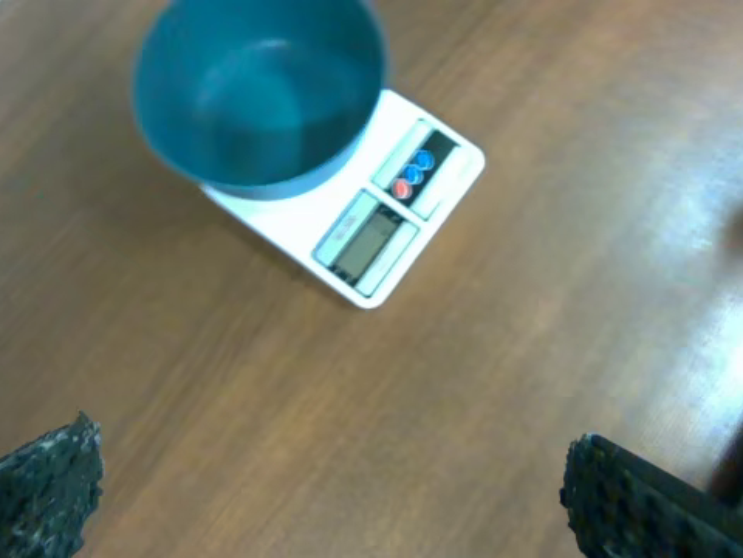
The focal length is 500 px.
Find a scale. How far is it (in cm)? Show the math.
Position in the image: (356, 227)
Edges: (288, 254), (402, 97)
Span in the image = sqrt((402 - 288)^2 + (254 - 97)^2) = 194 px
Actual span: about 15.5 cm
Distance = focal length * actual span / span in the image = 500 * 15.5 / 194 = 39.9 cm
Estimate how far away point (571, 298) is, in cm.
37.1
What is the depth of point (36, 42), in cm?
47.6
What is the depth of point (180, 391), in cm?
38.0
